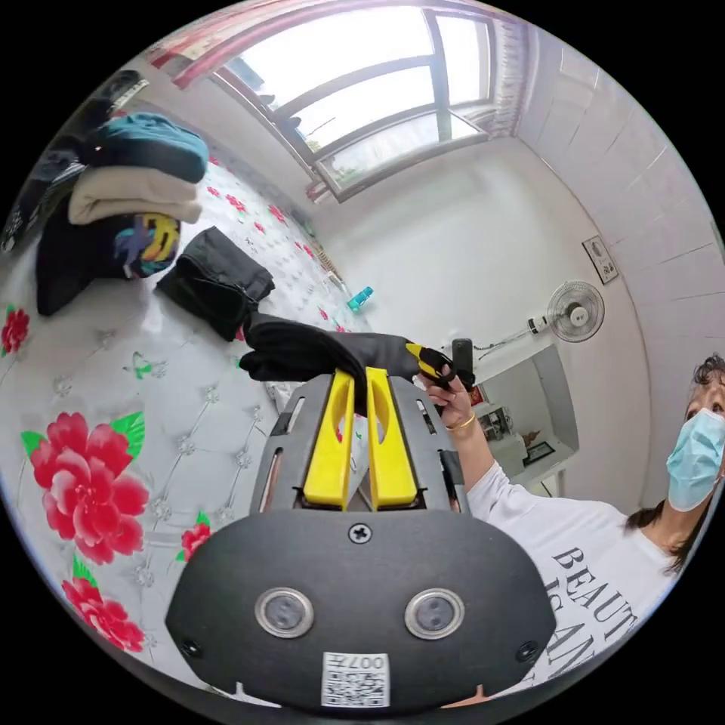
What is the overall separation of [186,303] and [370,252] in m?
1.589

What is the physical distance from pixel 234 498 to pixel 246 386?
25.7 cm

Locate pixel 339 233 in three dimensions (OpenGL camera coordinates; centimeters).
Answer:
(-22.7, 121.2, -168.0)

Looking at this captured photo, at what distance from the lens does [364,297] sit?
1.626m

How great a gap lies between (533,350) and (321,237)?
206.7cm

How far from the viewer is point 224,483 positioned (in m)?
0.301

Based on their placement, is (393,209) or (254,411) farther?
(393,209)

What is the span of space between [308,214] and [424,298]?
1331 mm

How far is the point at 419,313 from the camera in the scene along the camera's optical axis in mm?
1613

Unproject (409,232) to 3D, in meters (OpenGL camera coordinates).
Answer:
(0.371, 1.129, -1.527)

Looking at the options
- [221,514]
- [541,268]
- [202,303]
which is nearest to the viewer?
[221,514]

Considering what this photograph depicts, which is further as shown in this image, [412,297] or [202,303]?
[412,297]

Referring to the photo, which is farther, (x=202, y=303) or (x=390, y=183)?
(x=390, y=183)

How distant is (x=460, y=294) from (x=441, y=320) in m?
0.256

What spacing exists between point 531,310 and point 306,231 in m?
2.027

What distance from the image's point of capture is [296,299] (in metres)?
0.911

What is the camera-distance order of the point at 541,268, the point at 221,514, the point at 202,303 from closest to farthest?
the point at 221,514
the point at 202,303
the point at 541,268

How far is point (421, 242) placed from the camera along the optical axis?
1.519 m

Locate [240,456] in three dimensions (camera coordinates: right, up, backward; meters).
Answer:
(-0.248, -0.174, -0.361)

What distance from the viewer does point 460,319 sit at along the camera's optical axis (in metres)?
1.531

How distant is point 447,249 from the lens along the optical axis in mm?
1474

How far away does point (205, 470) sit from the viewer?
0.283 m

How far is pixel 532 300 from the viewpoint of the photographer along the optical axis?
134.5 centimetres
